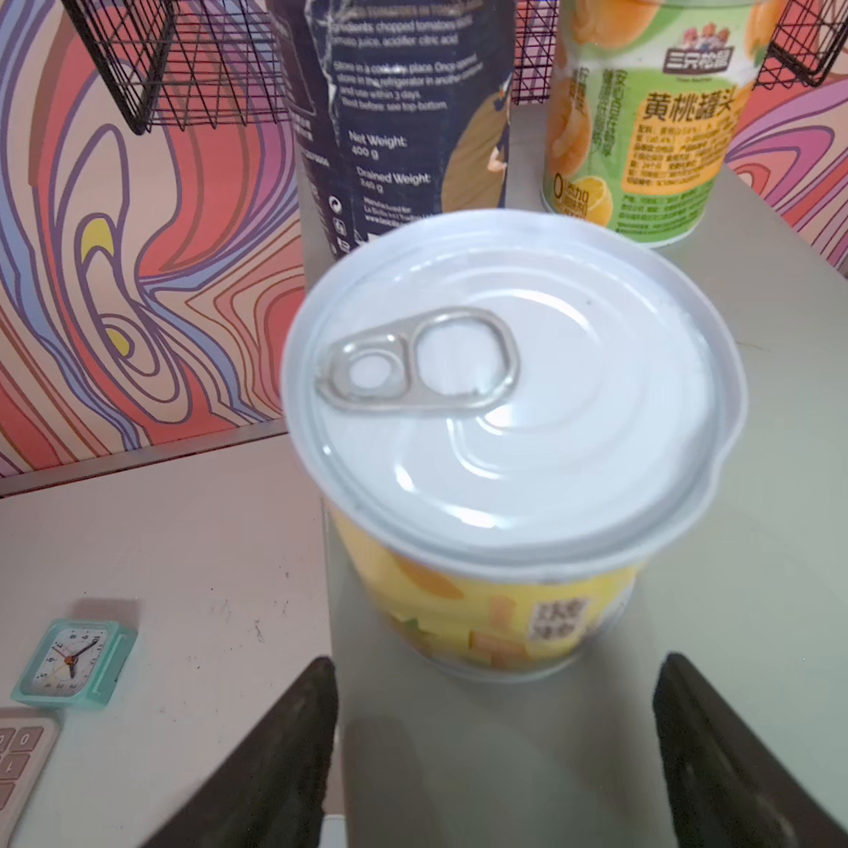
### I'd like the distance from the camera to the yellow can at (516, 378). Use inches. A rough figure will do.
3 inches

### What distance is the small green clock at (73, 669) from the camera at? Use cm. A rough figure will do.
40 centimeters

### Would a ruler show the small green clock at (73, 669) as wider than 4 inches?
no

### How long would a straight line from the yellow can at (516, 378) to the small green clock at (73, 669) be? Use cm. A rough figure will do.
52 centimeters

